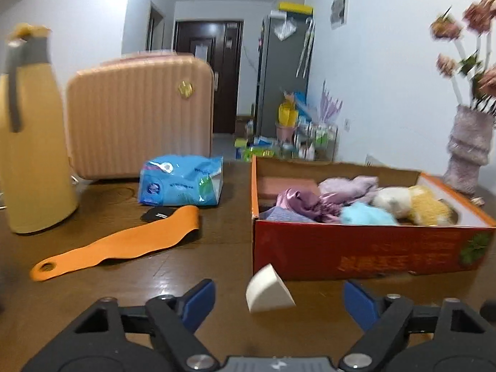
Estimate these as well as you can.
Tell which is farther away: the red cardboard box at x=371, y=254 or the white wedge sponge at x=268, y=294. The red cardboard box
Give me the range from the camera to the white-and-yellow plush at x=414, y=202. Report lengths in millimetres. Approx. 395 mm
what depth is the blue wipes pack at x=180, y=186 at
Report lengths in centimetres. Approx. 38.7 cm
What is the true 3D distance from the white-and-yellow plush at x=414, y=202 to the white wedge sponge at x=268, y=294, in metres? Approx. 0.296 m
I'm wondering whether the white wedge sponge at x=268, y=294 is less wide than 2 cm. No
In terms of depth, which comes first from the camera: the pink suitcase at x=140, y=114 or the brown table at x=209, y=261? The brown table
